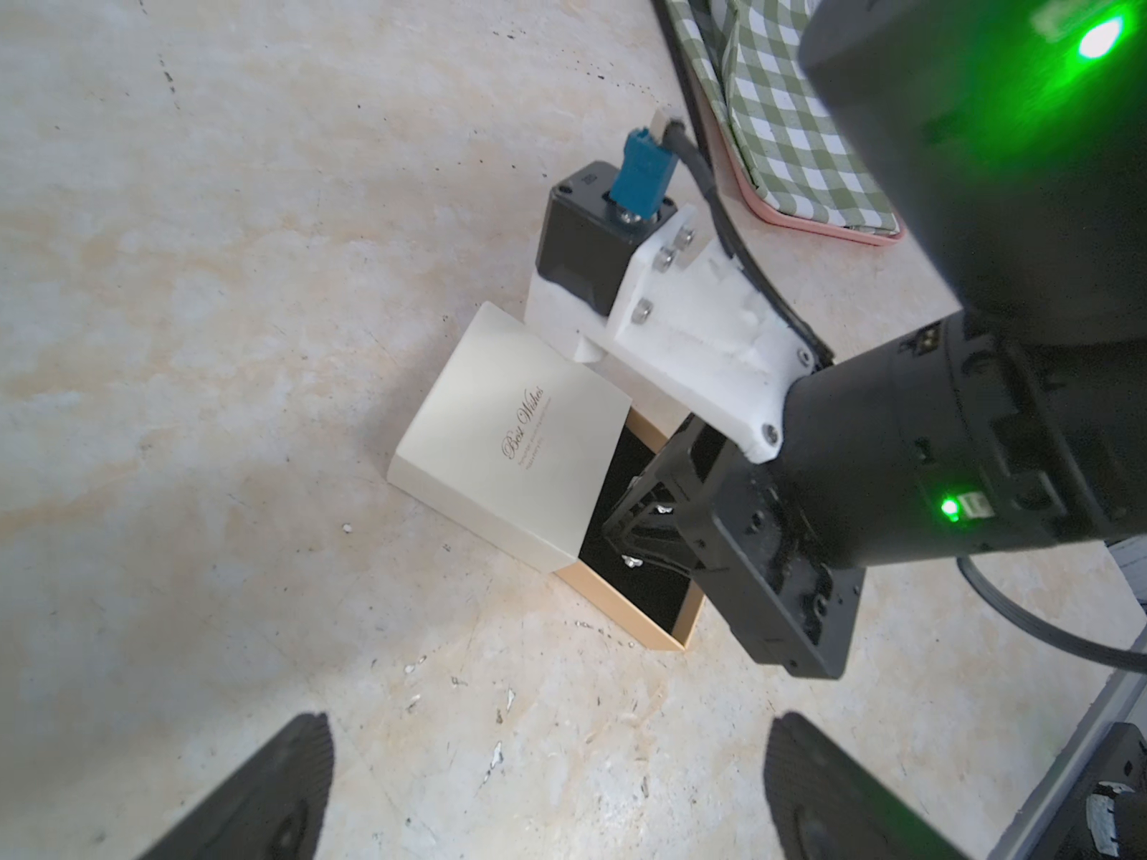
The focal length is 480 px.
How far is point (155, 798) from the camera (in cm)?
16.4
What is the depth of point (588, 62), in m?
0.405
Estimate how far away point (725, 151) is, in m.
0.441
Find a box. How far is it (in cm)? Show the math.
Position in the image: (525, 446)
Opposite edges: (527, 562), (630, 402)
Apparent size = √((630 - 527)² + (562 - 402)²) = 190 px
True size ≈ 9.3 cm
Depth = focal length · true size / apparent size = 480 · 9.3 / 190 = 23.5 cm
